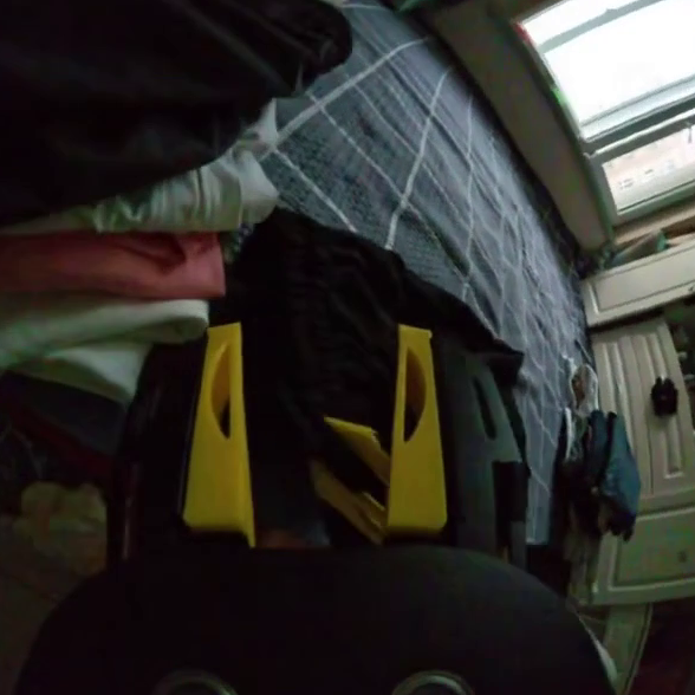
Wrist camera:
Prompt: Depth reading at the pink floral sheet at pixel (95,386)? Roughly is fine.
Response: The camera can't see the pink floral sheet from here.

Prompt: Work out which of pixel (348,208) and pixel (39,184) is closer to the camera.
Response: pixel (39,184)

Prompt: Give a pixel on the bed, and its distance along the optical axis in meters.
Response: (445,188), 0.75 m

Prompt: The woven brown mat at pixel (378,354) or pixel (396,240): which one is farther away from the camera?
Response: There isn't a woven brown mat in this view.

